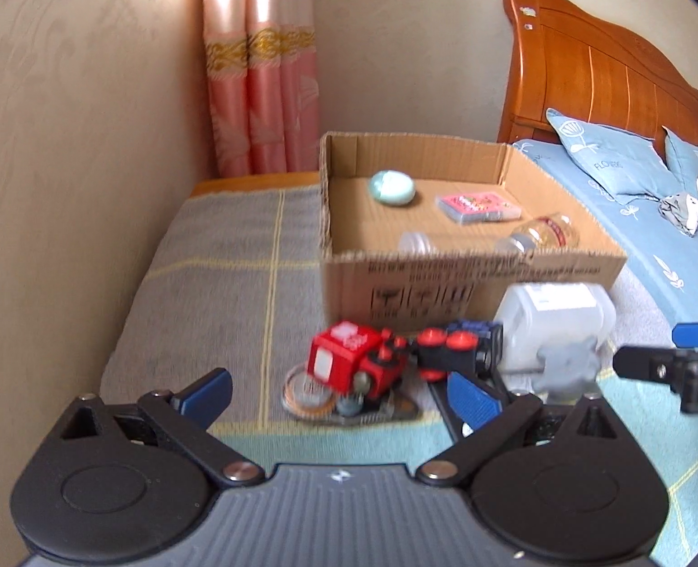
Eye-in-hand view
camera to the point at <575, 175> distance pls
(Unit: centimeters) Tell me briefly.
Relative to the camera, the point at <575, 175> sits at a depth of 81.6 cm.
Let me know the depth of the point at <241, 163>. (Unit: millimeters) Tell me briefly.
The camera sees the point at <241, 163> at a depth of 521 mm.
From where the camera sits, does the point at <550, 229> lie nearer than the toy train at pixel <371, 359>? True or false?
false
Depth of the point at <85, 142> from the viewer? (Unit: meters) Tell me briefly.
In this image, the depth of the point at <85, 142> is roughly 0.207 m.
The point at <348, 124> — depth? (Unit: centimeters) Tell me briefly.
The estimated depth of the point at <348, 124> from the camera is 111.9 cm.
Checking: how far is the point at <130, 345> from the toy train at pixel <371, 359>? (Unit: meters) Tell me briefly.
distance from the point at <130, 345> to the toy train at pixel <371, 359> is roughly 0.187 m
